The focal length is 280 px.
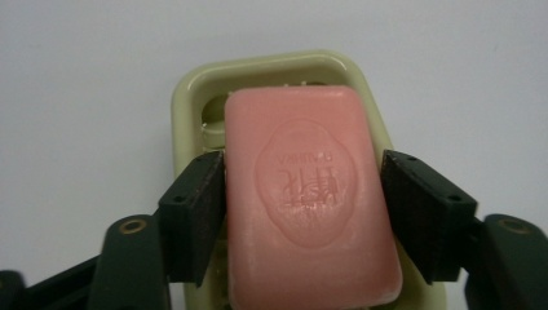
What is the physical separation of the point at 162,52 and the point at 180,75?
0.069 feet

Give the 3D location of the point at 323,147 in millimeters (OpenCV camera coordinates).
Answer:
(17, -3, 97)

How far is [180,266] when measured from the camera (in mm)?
68

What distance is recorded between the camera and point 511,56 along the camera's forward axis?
173 mm

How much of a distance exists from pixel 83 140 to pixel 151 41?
0.229 ft

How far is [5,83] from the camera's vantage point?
154 millimetres

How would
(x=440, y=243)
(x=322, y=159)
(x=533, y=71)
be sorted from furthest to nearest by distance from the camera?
1. (x=533, y=71)
2. (x=322, y=159)
3. (x=440, y=243)

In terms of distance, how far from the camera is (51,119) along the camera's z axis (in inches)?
5.76

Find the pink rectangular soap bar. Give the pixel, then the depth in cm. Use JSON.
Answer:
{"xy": [308, 207], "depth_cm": 8.6}

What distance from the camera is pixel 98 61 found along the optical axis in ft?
0.529

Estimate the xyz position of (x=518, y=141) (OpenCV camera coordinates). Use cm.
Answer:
(13.3, -0.8, 15.1)

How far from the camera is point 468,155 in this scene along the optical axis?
14.7 cm

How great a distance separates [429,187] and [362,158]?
0.022 metres

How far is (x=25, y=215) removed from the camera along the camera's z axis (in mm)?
128

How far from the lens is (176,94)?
0.388ft

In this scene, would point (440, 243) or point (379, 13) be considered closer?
point (440, 243)

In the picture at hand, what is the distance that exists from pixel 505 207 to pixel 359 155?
100mm

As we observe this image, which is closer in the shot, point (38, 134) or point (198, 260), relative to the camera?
point (198, 260)
